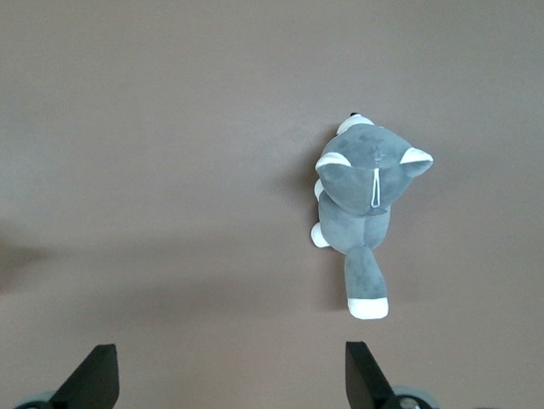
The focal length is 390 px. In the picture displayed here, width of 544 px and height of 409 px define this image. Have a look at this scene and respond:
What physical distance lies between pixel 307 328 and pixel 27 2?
0.666 metres

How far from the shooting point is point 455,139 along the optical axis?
614 mm

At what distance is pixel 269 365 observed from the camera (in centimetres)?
62.6

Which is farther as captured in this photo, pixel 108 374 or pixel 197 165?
pixel 197 165

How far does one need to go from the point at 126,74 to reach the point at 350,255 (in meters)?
0.430

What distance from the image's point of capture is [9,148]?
581 millimetres

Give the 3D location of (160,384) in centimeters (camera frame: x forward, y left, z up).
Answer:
(62.0, 18.2, -29.5)

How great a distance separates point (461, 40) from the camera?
1.979ft

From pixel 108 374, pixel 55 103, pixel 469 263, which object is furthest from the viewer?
pixel 469 263

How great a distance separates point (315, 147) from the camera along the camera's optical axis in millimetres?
604

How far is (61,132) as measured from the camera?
584mm

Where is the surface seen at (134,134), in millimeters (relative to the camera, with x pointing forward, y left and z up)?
(589, 214, 109)

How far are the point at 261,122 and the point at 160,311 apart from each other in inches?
13.41

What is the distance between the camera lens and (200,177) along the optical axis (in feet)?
1.965

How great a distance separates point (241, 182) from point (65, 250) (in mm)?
301

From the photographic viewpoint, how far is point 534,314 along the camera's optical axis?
640mm

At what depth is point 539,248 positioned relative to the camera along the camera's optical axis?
63.3cm

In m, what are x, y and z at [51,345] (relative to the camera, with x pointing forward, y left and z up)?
(0.607, 0.359, -0.229)

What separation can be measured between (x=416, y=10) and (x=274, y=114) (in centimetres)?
26.9

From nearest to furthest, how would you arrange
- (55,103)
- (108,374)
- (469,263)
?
(108,374), (55,103), (469,263)

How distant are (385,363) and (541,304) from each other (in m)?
0.273

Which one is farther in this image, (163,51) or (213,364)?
(213,364)

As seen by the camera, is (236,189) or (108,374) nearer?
(108,374)
